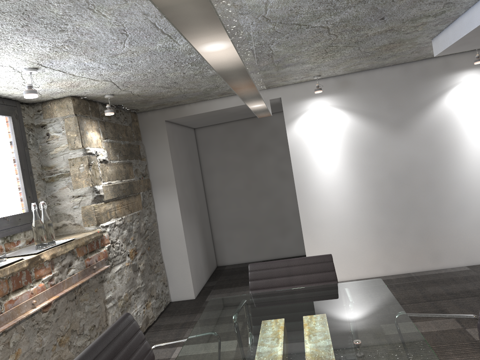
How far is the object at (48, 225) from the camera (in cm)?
276.6
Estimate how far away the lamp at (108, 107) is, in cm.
345.5
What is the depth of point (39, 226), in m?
2.637
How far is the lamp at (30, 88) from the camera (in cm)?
242.2
